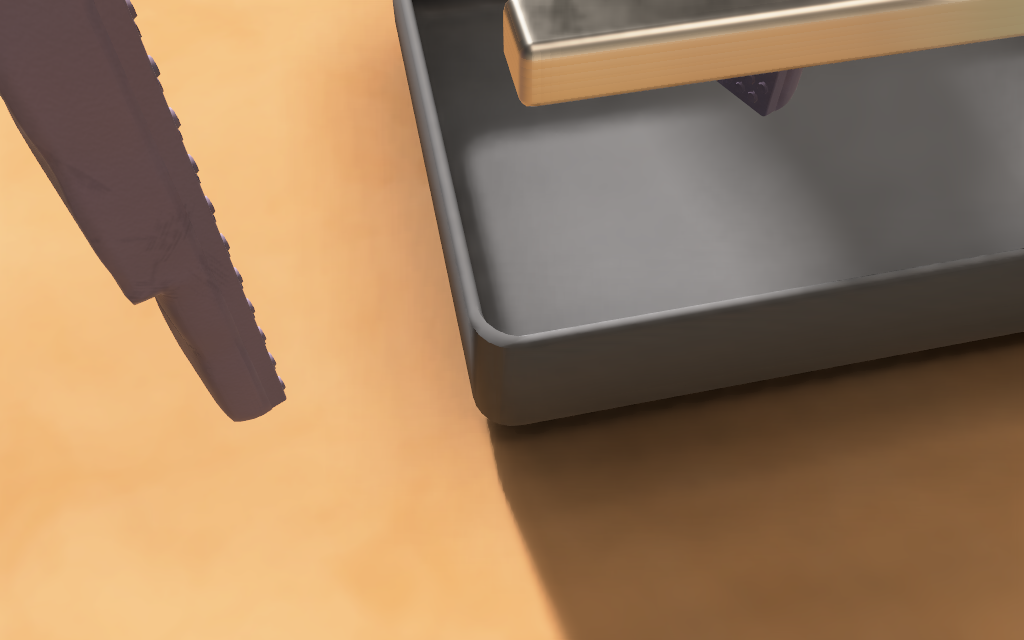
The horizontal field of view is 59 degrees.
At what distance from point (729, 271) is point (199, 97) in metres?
0.180

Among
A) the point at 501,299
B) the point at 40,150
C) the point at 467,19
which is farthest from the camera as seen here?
the point at 467,19

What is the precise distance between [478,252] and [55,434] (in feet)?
0.397

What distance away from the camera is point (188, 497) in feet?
0.751

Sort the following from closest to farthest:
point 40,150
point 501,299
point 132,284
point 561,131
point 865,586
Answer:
point 40,150 → point 132,284 → point 865,586 → point 501,299 → point 561,131

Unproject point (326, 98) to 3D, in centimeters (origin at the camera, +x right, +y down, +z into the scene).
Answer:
(-6.1, -7.3, 30.0)

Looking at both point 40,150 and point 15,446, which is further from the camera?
point 15,446

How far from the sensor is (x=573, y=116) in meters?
0.282

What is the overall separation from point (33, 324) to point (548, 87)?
0.643ft

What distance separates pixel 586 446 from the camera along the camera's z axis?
23.7 cm

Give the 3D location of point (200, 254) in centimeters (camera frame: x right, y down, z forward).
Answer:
(-4.6, -1.0, 13.3)

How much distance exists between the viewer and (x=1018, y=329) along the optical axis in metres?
0.240

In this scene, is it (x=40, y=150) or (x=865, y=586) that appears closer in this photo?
(x=40, y=150)

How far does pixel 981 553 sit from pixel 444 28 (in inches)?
8.69

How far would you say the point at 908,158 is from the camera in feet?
0.903

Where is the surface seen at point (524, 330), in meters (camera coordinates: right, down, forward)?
(0.003, 0.003, 0.243)

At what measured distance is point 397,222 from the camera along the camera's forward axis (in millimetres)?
274

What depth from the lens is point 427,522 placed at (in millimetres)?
226

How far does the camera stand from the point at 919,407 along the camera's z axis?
244 millimetres

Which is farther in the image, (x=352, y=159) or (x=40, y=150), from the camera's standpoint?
(x=352, y=159)

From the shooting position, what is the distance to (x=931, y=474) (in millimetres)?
235

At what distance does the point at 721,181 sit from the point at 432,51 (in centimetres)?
10.3
